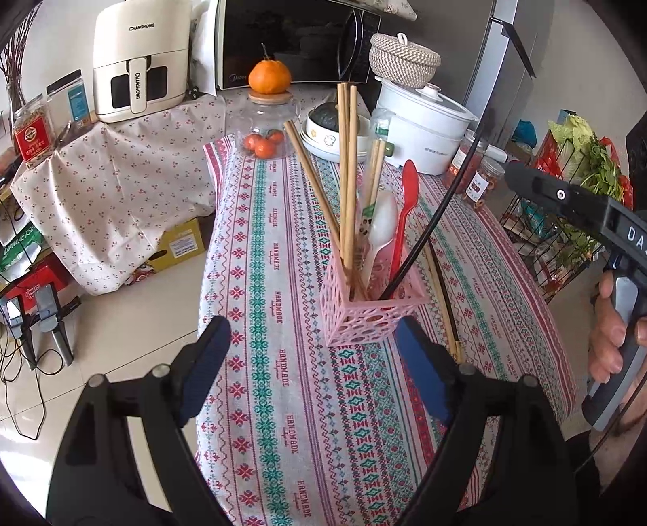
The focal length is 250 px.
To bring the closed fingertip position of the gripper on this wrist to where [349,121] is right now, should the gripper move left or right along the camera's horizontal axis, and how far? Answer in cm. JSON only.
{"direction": "right", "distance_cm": 2.5}

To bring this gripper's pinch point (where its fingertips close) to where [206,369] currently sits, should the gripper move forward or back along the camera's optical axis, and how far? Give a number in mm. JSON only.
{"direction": "back", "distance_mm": 51}

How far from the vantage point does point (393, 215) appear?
0.707 feet

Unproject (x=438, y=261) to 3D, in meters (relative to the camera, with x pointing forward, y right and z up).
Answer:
(0.358, 0.199, -0.010)

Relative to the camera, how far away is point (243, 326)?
0.827 feet

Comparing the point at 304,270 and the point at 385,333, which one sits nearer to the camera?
the point at 385,333

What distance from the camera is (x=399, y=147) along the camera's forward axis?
477mm

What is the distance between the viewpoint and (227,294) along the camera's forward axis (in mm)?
274

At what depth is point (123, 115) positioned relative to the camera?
1.129 feet

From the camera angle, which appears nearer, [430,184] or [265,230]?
[265,230]

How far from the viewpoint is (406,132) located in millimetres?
445

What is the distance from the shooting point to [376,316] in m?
0.21

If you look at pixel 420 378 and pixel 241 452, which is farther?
pixel 241 452

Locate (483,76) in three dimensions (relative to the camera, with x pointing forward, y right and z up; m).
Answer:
(0.442, 0.489, 0.509)

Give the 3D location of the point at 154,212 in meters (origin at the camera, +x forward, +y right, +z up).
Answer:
(0.520, -0.391, 0.104)

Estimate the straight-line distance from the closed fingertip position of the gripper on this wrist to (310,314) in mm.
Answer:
148

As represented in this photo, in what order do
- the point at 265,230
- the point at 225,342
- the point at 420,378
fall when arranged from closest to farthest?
the point at 420,378 → the point at 225,342 → the point at 265,230

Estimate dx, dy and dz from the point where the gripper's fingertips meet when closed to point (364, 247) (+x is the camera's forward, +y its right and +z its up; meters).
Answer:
(0.095, 0.048, 0.041)

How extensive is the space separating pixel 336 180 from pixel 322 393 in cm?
35.5

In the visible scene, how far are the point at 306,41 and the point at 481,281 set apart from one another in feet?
2.06

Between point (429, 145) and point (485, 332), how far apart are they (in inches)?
14.76

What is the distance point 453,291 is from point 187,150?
0.61 meters

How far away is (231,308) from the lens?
263 mm

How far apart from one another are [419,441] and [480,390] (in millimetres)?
209

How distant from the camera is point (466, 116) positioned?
15.07 inches

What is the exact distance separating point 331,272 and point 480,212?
45.4 centimetres

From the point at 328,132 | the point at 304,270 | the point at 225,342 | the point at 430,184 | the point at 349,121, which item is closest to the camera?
the point at 225,342
